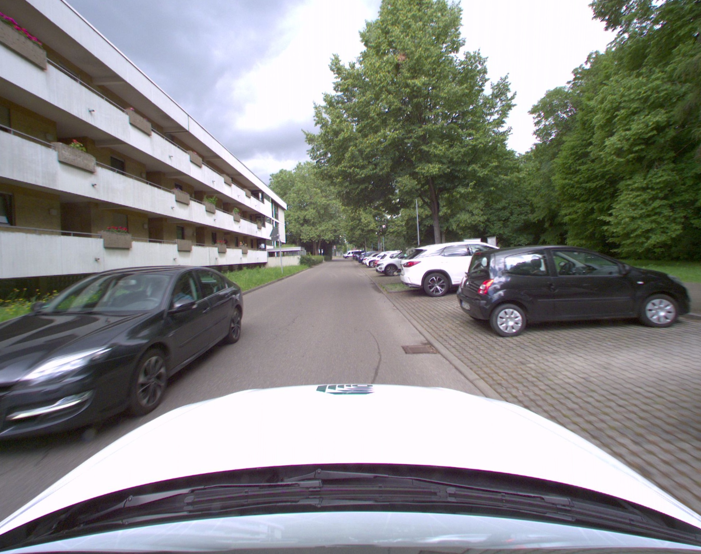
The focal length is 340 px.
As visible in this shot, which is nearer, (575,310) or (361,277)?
(575,310)

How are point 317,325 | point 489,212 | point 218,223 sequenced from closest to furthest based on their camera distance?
point 317,325 < point 218,223 < point 489,212

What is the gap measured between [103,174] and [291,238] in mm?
63604

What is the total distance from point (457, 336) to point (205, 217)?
2060cm

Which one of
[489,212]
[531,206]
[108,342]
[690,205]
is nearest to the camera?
[108,342]

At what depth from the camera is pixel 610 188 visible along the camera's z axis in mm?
22954

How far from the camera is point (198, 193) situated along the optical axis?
25.6 metres

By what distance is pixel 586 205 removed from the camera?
2441cm

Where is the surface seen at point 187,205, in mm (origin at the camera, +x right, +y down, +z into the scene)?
(-9670, -4191, 19763)

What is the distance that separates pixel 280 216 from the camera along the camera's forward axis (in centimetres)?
5104

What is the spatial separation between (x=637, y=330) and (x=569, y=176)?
24.6 meters

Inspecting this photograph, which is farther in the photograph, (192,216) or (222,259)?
(222,259)

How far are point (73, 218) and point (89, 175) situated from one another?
312 centimetres

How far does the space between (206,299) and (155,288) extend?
72.4 inches

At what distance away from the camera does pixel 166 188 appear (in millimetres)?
20376

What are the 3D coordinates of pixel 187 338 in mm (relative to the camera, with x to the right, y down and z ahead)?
(-2031, 751, 4277)

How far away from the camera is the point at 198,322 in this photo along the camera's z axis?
4.61m

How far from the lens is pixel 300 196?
7163cm

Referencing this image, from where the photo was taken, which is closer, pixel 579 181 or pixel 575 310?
pixel 575 310

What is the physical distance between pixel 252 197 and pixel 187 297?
121ft

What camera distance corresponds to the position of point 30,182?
971 cm

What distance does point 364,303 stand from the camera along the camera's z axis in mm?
10898

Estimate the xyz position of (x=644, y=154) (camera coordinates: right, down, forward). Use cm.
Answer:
(1337, -554, 1585)
